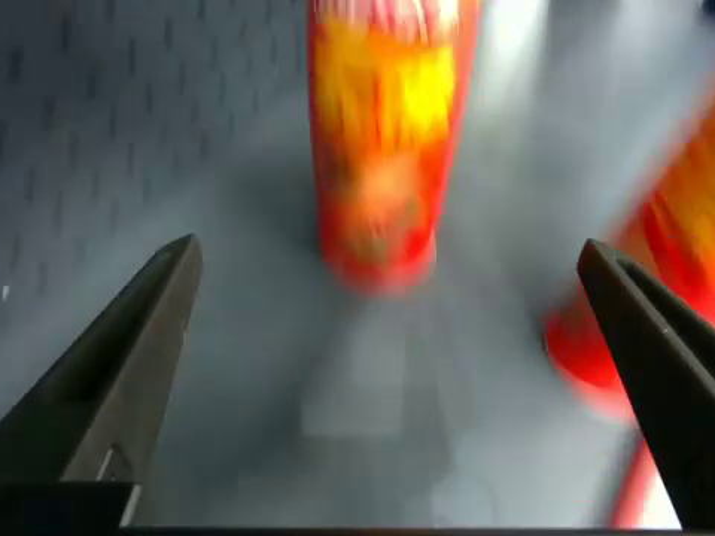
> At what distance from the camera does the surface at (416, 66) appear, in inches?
6.4 in
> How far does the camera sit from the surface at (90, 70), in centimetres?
24.7 cm
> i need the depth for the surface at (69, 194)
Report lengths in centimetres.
26.6 cm
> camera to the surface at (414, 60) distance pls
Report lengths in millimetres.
161 mm
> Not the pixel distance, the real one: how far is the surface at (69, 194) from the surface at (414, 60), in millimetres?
209 mm
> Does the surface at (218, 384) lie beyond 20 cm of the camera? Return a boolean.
true
